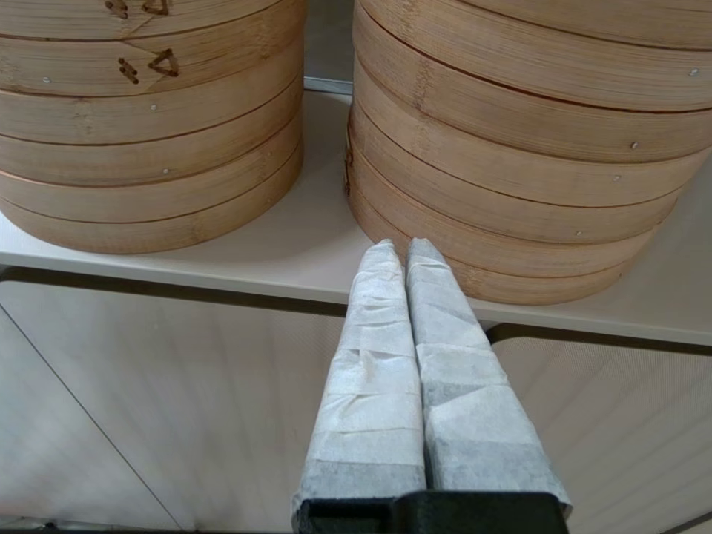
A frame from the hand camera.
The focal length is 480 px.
Quick one: depth of point column 461, row 259? In centimetres, please. Digits only. Answer: 30.0
Which of point column 684, row 353 and point column 642, row 70 is at the front, depth-wise? Answer: point column 642, row 70
point column 496, row 325 vs point column 612, row 64, which is further away Answer: point column 496, row 325
Estimate the true distance between point column 496, row 325 and point column 684, row 353. In centimetres, please. Digits only. Answer: 13.1
